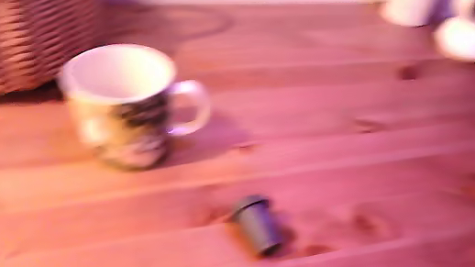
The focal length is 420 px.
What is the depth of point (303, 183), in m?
0.38
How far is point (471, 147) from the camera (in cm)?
45.0
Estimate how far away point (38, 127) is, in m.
0.39
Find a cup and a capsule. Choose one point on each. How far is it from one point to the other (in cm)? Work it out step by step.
Cup: pixel (125, 104), depth ≈ 30.5 cm
Capsule: pixel (257, 223), depth ≈ 30.8 cm
Difference across the image ≈ 13.0 cm
Depth difference = 30.8 - 30.5 = 0.3 cm
Distance = √(difference across the image² + depth difference²) = √(13.0² + 0.3²) = 13.0 cm
